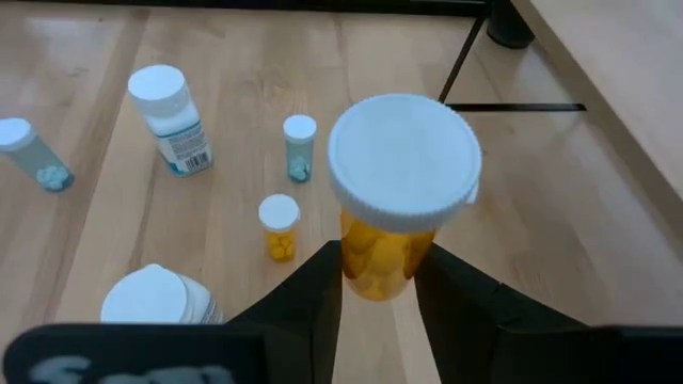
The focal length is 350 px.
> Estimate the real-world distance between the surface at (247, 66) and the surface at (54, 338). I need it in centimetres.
Looks like 40.4 cm.
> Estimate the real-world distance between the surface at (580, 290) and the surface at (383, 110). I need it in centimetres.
Looks like 30.5 cm.
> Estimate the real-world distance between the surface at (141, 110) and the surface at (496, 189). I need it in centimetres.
Looks like 31.5 cm.
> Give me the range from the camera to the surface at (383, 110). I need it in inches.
It's roughly 2.8 in from the lens.
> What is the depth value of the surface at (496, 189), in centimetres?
Approximately 33.7 cm.
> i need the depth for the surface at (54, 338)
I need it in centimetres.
The depth is 3.5 cm.
